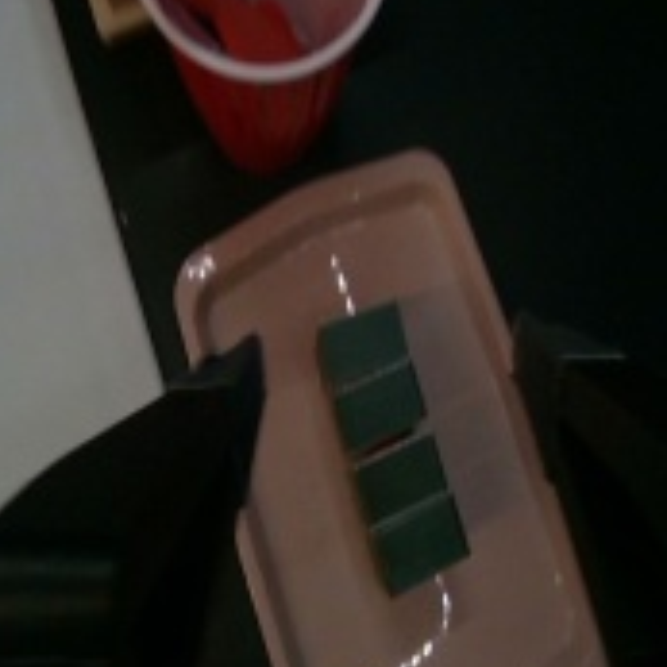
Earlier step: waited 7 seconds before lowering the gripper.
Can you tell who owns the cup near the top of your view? No, I can't tell who owns it from the photo.
What's the distance from my viewpoint to the spot at pixel (360, 306) (metres)? A rough figure will do. I'd estimate 0.32 m.
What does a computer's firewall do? Filters network traffic to block threats.
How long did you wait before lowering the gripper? 7 seconds
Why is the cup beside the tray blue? The cup beside the tray is actually red, with a pale rim.
Range to the flat pink tray near (460, 649) (metres)? A rough figure will do. 0.29 m, roughly.
Work out how far the spot at pixel (391, 503) is from the camera's viewpoint. Answer in metres. A rough figure will do. Its depth is about 0.27 m.
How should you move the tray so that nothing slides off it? Keep it level and move slowly.
